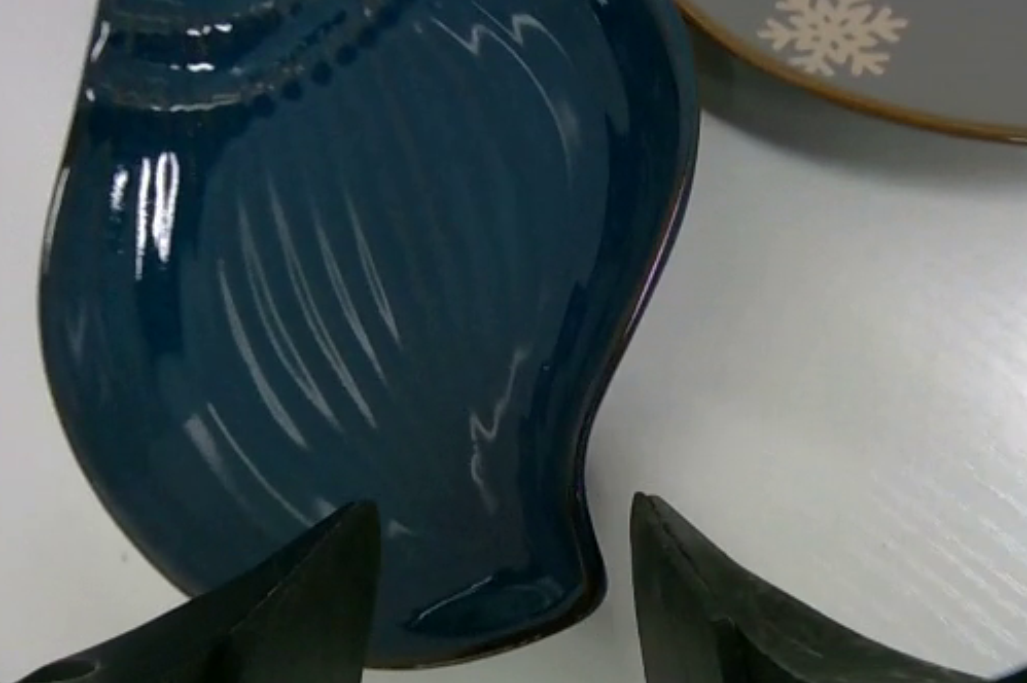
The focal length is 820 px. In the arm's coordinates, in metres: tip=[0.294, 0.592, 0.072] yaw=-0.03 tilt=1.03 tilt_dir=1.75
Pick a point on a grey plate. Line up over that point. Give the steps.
Grey plate: pixel (1007, 23)
Where the gripper would land: (545, 513)
Error right in the image ≈ 0.090 m
Error up in the image ≈ 0.086 m
Image right, in the arm's axes = (cos(yaw), sin(yaw)) = (cos(-0.03), sin(-0.03)) = (1.000, -0.030)
Image up, in the arm's axes = (-sin(yaw), cos(yaw)) = (0.030, 1.000)
Move = error right * image right + error up * image up = 0.090 * (1.000, -0.030) + 0.086 * (0.030, 1.000) = (0.093, 0.083) m
New position = tip + move = (0.294, 0.592) + (0.093, 0.083) = (0.387, 0.675) m
Length of the move = sqrt(0.093^2 + 0.083^2) = 0.125 m
Lined up already (within 0.02 m)? 0.125 >= 0.02, so no
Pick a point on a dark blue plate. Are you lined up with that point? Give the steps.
Dark blue plate: pixel (371, 196)
Where the gripper would land: (545, 513)
Error right in the image ≈ -0.041 m
Error up in the image ≈ 0.074 m
Image right, in the arm's axes = (cos(yaw), sin(yaw)) = (cos(-0.03), sin(-0.03)) = (1.000, -0.030)
Image up, in the arm's axes = (-sin(yaw), cos(yaw)) = (0.030, 1.000)
Move = error right * image right + error up * image up = -0.041 * (1.000, -0.030) + 0.074 * (0.030, 1.000) = (-0.039, 0.075) m
New position = tip + move = (0.294, 0.592) + (-0.039, 0.075) = (0.255, 0.667) m
Length of the move = sqrt((-0.039)^2 + 0.075^2) = 0.085 m
Lined up (within 0.02 m)? 0.085 >= 0.02, so no
